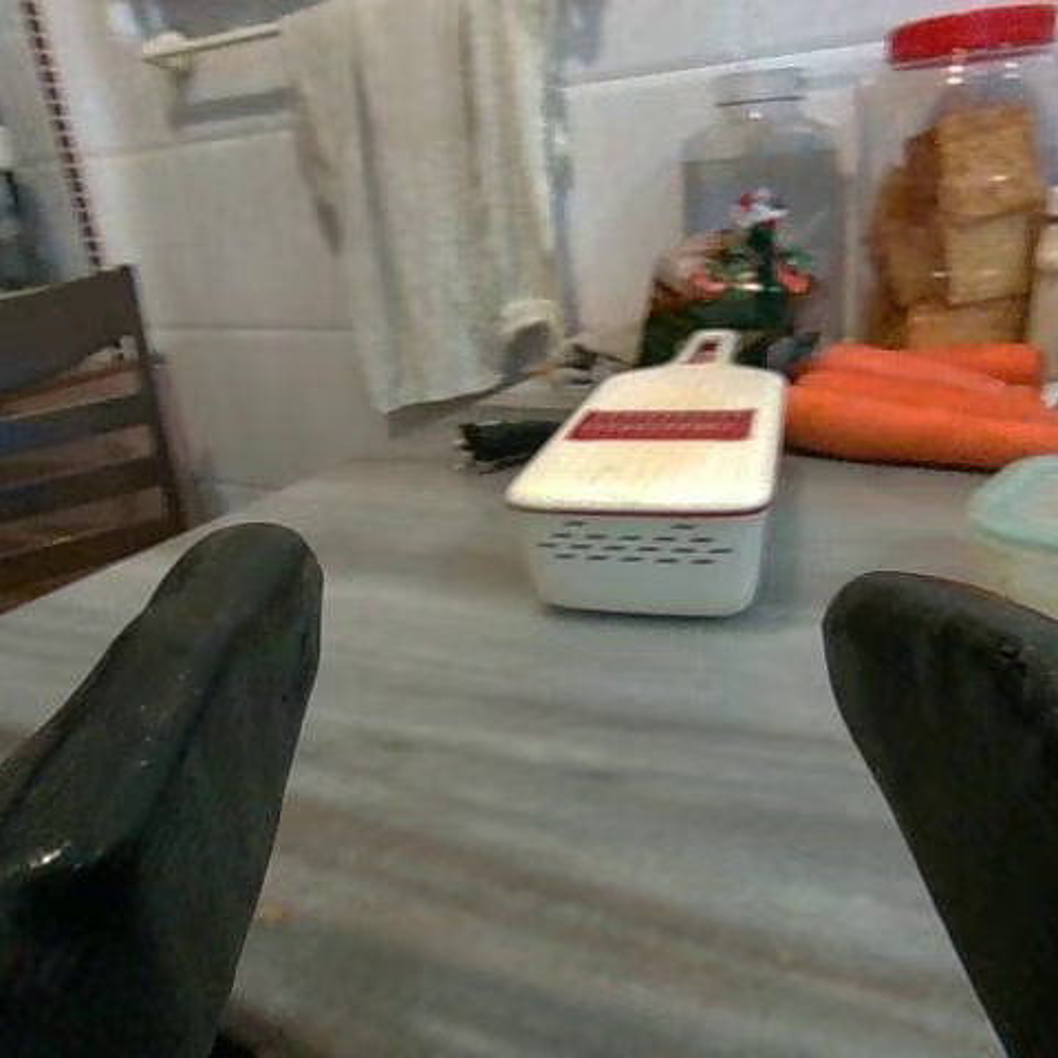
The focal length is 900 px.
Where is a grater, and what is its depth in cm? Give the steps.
Pixel: (660, 488)
Edge pixels: (530, 462), (776, 480)
Apparent span = sqrt((776 - 530)^2 + (480 - 462)^2) = 247 px
Real span ≈ 10.1 cm
Distance = focal length * real span / apparent span = 900 * 10.1 / 247 = 36.8 cm
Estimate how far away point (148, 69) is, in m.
1.074
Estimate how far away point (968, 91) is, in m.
0.589
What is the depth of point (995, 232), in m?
0.589
